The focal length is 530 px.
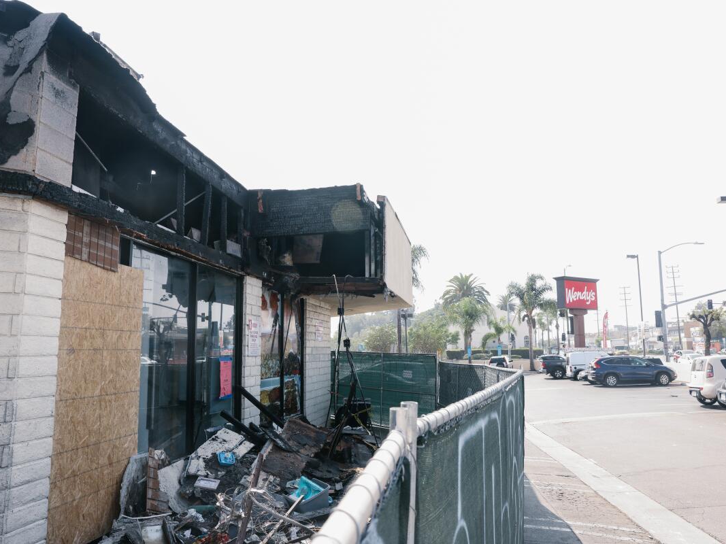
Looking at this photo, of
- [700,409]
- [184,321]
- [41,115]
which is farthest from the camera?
[700,409]

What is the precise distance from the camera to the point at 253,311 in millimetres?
8780

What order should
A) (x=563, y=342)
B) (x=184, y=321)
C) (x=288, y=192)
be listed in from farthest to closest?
1. (x=563, y=342)
2. (x=288, y=192)
3. (x=184, y=321)

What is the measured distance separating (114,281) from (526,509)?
5624 millimetres

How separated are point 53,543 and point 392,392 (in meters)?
8.86

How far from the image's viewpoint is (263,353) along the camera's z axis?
9350mm

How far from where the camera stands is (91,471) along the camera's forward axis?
4.99m

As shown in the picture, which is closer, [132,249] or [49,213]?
[49,213]

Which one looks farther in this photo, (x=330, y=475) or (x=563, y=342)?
(x=563, y=342)

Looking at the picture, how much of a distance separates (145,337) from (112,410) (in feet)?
3.45

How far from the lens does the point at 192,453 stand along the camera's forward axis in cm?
679

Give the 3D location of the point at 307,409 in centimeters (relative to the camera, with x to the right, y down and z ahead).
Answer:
(-119, 297, 1147)

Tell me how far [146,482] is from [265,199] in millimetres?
4768

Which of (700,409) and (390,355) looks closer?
(390,355)

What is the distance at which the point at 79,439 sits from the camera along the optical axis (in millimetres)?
4862

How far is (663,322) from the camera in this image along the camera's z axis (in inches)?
1423

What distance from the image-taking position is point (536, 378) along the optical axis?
34.4 metres

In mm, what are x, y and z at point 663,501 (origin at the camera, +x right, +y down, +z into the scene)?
(3945, 3019, 6914)

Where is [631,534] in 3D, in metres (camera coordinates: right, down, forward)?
(2.95, 2.88, 5.79)

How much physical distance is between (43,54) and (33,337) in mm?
2350

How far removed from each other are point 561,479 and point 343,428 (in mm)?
3593

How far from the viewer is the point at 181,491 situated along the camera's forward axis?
6167mm

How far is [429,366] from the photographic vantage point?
1208 centimetres
